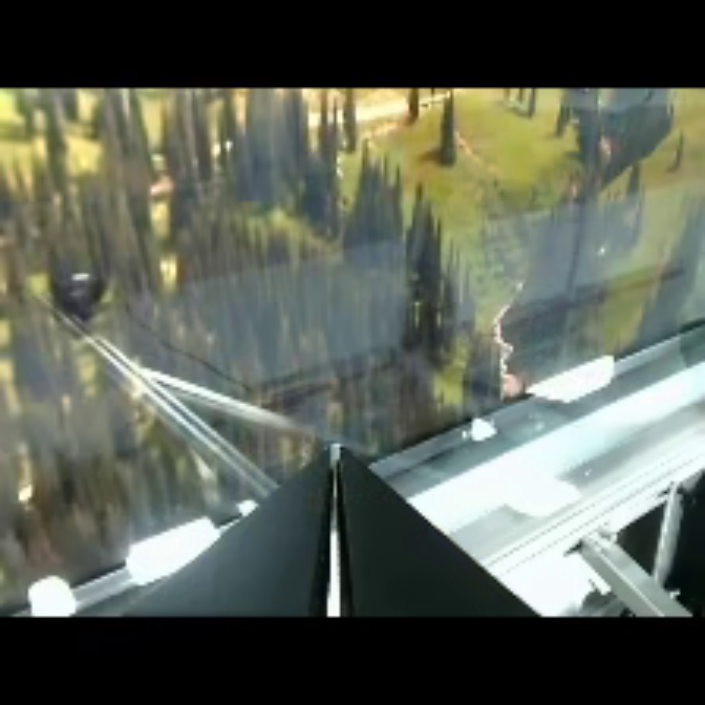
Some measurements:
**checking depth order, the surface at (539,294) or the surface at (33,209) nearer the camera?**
The surface at (33,209)

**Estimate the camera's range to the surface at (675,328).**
646mm

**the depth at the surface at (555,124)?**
460mm

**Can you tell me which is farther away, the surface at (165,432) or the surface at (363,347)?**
The surface at (363,347)

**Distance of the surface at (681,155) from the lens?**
564mm

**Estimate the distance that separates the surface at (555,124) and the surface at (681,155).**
163mm

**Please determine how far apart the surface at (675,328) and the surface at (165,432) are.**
479mm

